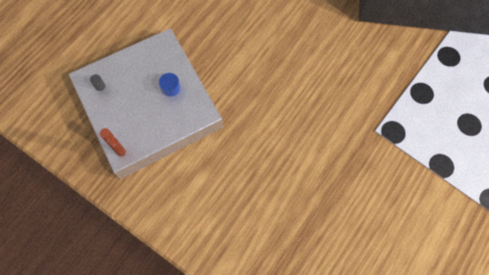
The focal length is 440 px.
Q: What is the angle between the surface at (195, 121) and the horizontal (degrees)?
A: Roughly 0 deg.
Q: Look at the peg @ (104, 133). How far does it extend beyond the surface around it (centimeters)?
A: Roughly 3.6cm.
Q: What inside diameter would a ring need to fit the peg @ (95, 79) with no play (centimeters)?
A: Roughly 0.7cm.
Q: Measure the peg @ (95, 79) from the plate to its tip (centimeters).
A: Roughly 1.1cm.
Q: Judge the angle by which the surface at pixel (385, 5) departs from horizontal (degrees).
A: Roughly 90 deg.
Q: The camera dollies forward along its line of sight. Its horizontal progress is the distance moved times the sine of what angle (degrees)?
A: Roughly 20 deg.
